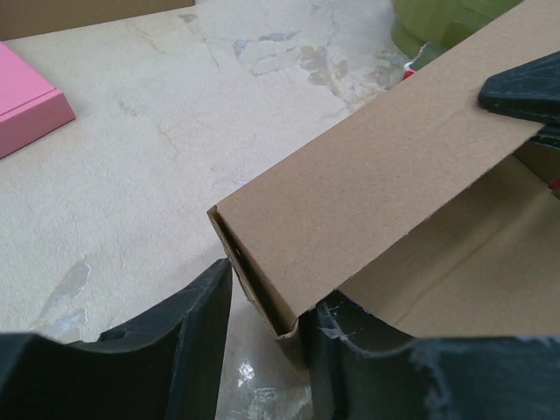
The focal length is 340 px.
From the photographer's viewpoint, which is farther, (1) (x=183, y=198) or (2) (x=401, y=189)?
(1) (x=183, y=198)

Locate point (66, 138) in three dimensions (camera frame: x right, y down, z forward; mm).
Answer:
(-158, -54, 244)

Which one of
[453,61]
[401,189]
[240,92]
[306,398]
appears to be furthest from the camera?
[240,92]

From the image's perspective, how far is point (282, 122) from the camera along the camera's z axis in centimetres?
26.5

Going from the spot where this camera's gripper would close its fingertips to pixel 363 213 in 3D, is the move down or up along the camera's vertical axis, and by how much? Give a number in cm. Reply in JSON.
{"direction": "up", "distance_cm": 2.4}

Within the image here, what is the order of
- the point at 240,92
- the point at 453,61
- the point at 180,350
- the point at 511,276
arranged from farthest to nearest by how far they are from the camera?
1. the point at 240,92
2. the point at 511,276
3. the point at 453,61
4. the point at 180,350

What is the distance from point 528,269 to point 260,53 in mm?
269

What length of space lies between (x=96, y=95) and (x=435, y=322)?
0.955 feet

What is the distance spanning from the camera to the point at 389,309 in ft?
0.62

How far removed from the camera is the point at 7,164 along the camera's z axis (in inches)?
8.98

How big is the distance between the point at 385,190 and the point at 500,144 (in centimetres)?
4.0

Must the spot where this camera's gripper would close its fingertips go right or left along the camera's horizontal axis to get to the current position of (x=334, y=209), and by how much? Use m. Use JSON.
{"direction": "right", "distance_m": 0.024}

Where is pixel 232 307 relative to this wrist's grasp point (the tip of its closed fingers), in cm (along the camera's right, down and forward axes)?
(-2.1, 2.7, 3.8)

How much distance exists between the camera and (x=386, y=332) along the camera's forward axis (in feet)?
0.25

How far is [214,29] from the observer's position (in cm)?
32.9

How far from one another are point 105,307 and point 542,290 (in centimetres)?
24.5

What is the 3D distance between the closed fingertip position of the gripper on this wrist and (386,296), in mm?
81

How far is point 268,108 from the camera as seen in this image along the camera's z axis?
0.892ft

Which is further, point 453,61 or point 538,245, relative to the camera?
point 538,245

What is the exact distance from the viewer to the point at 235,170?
9.33 inches

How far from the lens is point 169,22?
1.086ft

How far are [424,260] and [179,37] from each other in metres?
0.29

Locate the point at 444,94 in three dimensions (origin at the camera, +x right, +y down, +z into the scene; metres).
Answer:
(0.059, -0.044, 0.125)

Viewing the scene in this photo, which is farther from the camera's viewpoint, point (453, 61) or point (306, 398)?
point (306, 398)

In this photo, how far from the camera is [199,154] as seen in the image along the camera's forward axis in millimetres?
243

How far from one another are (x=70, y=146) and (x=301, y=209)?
20.8 centimetres

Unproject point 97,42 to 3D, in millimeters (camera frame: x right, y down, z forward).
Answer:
(-172, -155, 307)
